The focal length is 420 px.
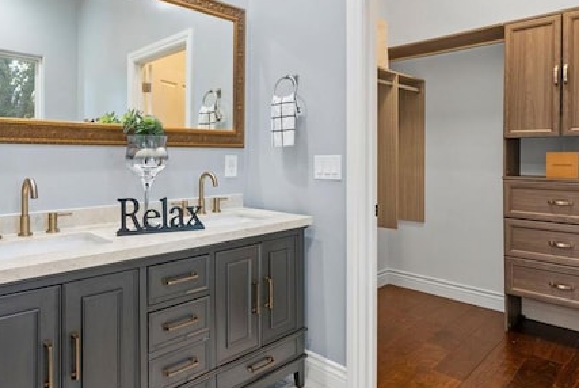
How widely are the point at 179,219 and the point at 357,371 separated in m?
1.15

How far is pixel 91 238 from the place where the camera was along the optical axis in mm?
1747

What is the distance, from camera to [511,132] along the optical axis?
114 inches

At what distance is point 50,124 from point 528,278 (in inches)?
117

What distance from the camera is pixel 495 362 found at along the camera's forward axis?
2.61 metres

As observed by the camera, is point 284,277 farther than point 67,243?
Yes

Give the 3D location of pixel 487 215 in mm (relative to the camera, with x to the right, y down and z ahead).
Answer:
(1542, 154, 3413)

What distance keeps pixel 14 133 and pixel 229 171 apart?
1172 mm

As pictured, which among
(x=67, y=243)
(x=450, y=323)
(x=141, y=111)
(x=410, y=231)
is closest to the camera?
(x=67, y=243)

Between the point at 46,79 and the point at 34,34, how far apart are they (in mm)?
198

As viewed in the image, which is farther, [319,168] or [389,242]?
[389,242]

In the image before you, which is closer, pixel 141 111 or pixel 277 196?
pixel 141 111

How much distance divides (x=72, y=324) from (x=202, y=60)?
5.08 feet

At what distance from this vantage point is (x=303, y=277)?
2269mm

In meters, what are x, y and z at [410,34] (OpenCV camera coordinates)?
(1.02, -1.36, 3.56)

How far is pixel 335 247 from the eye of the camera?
226cm

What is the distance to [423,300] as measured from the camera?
3633 mm

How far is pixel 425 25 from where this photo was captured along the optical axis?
137 inches

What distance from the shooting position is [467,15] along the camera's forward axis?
3238 mm

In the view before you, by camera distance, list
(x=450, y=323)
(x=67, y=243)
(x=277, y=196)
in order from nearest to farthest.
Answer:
(x=67, y=243)
(x=277, y=196)
(x=450, y=323)

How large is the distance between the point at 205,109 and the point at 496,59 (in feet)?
7.64

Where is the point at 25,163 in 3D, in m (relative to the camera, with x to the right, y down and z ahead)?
(-1.12, -0.13, 1.72)

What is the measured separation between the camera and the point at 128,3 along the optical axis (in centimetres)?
199
